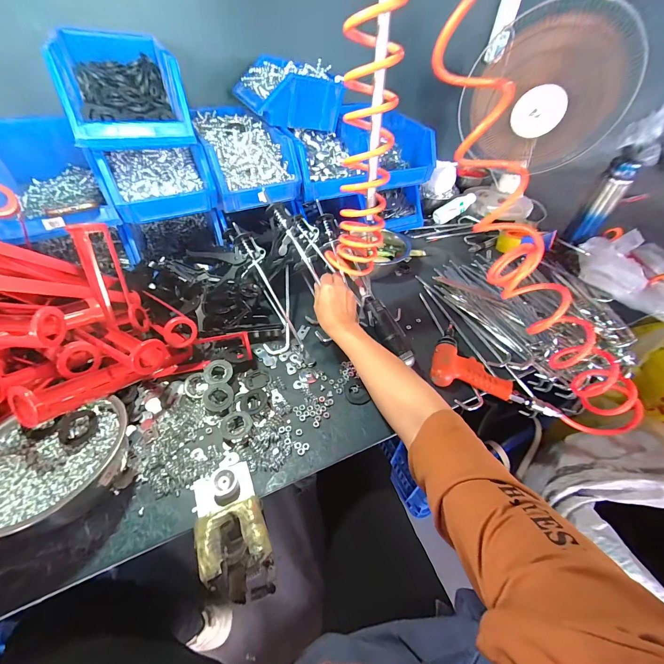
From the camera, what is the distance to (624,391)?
529 mm

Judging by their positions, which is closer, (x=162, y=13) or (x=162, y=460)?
(x=162, y=460)

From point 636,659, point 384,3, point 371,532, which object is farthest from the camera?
point 371,532

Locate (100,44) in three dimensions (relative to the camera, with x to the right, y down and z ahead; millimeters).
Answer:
(-509, -633, 669)

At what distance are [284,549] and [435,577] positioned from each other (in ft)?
1.69

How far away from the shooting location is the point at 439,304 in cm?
75.3

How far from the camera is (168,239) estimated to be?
82.0 cm

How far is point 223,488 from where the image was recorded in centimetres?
41.3

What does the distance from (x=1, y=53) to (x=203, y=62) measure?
0.43 meters

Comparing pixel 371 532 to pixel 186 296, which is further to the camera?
pixel 186 296

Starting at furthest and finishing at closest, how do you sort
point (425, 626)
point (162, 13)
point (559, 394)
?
point (162, 13)
point (559, 394)
point (425, 626)

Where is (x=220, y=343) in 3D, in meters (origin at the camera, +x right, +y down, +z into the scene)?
(-0.224, 0.024, 0.612)

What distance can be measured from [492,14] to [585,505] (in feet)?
5.07

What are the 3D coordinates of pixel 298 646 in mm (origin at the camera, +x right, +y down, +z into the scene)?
(-81, 754, 727)

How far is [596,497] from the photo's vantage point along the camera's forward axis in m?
0.50

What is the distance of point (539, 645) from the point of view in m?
0.17

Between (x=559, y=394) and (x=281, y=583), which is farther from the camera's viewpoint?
(x=281, y=583)

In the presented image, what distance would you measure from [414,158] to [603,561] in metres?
1.02

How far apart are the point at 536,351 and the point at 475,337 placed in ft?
0.38

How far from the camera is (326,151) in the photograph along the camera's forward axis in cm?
85.2

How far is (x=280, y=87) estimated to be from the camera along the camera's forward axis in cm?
70.3

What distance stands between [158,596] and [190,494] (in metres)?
0.32

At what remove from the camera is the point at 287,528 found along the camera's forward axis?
886 mm
